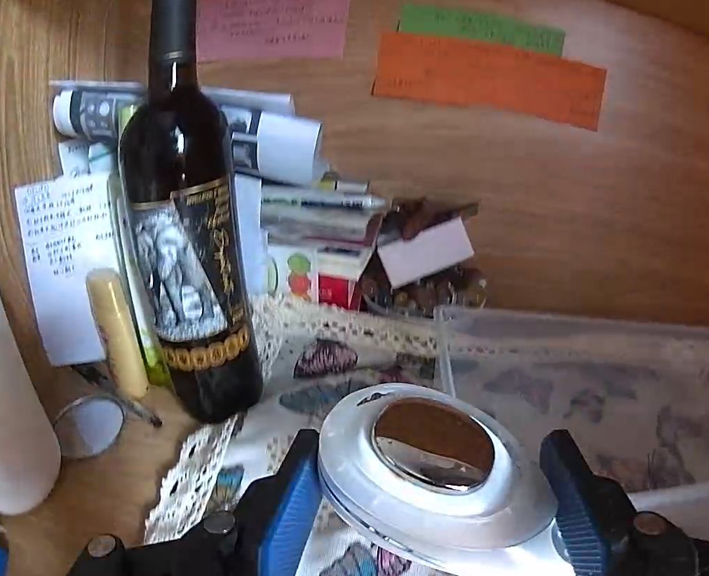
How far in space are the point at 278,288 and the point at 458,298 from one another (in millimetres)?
144

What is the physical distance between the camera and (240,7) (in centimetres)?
32.8

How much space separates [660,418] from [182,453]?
0.358 metres

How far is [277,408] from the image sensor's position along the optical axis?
10.92 inches

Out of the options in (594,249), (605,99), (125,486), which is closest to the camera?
(125,486)

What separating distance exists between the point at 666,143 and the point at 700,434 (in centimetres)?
27.7

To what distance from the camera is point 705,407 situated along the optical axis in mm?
272

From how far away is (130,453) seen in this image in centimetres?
25.8

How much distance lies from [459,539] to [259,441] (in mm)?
197

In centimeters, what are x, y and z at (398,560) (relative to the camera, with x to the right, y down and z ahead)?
(1.7, 13.7, 18.6)

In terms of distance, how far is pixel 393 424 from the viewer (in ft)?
0.343

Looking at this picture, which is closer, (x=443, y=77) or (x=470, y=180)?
(x=443, y=77)

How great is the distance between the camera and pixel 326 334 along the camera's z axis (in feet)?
1.080

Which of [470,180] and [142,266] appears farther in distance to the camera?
[470,180]

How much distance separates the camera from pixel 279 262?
0.305 meters

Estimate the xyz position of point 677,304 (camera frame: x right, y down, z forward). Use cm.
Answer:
(36.3, 1.1, 38.9)

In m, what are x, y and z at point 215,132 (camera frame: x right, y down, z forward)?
(-0.081, -0.088, 0.225)

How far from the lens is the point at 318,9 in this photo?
324mm

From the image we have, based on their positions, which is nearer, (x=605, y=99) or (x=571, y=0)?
(x=571, y=0)

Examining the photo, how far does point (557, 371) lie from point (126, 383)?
0.353 metres

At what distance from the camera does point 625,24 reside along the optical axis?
28.0cm

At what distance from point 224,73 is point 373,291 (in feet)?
0.827

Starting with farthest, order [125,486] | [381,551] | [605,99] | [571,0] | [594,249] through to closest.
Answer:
[594,249]
[605,99]
[571,0]
[125,486]
[381,551]
